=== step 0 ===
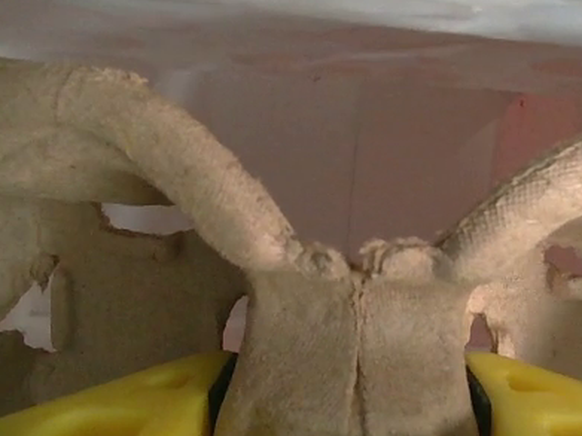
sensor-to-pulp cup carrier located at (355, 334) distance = 7 centimeters
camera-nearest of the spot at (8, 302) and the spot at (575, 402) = the spot at (575, 402)
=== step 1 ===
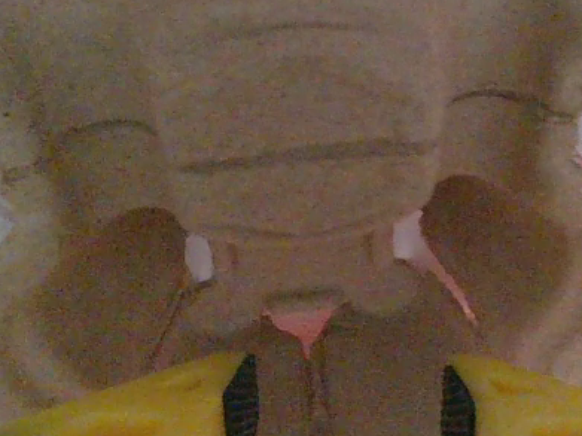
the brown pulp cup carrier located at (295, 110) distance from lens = 9 centimeters
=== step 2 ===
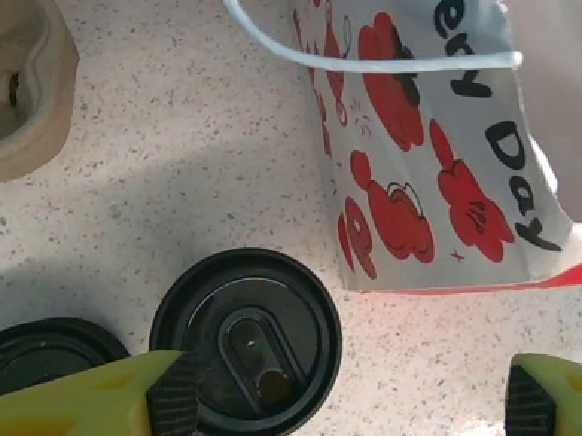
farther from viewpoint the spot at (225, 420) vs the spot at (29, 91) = the spot at (29, 91)
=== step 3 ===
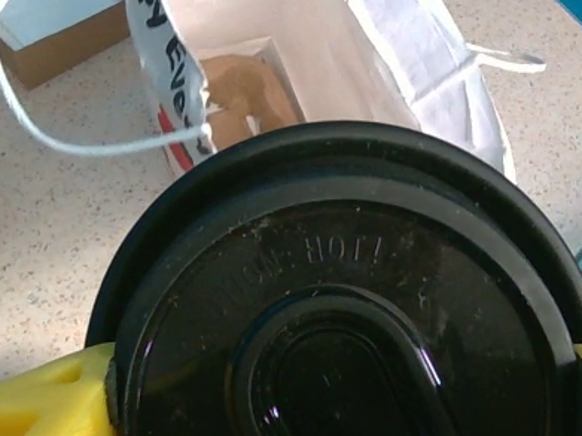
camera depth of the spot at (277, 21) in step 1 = 8 centimeters
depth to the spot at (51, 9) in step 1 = 8 centimeters
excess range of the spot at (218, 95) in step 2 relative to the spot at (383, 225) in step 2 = 11 centimeters
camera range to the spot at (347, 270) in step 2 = 39 centimeters
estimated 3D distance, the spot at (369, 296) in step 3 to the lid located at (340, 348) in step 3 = 1 centimeter
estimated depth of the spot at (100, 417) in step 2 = 7 centimeters
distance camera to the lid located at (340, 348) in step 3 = 9 centimeters
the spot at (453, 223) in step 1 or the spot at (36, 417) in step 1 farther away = the spot at (453, 223) in step 1
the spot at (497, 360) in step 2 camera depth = 41 centimeters
